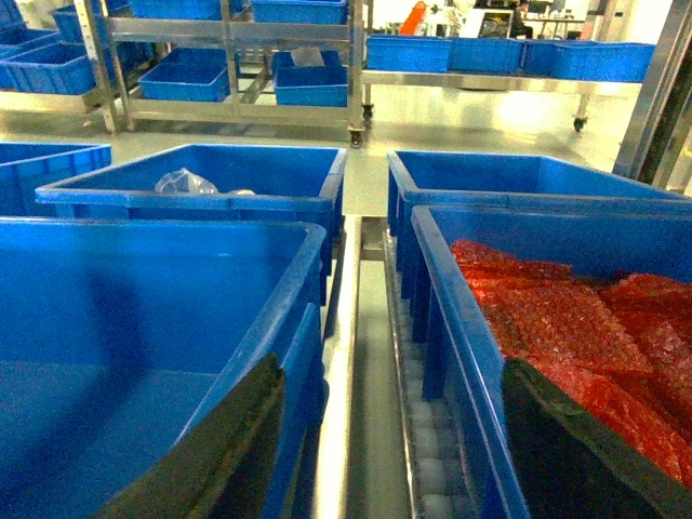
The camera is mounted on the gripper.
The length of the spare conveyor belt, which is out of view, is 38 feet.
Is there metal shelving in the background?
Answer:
Yes, there is
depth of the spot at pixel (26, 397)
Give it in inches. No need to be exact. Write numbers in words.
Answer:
sixteen inches
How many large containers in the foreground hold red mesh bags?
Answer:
One container
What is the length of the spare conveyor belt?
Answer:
The spare conveyor belt is 38 feet long.
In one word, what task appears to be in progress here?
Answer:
Sorting
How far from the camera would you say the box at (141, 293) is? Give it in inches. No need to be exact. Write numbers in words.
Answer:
sixteen inches
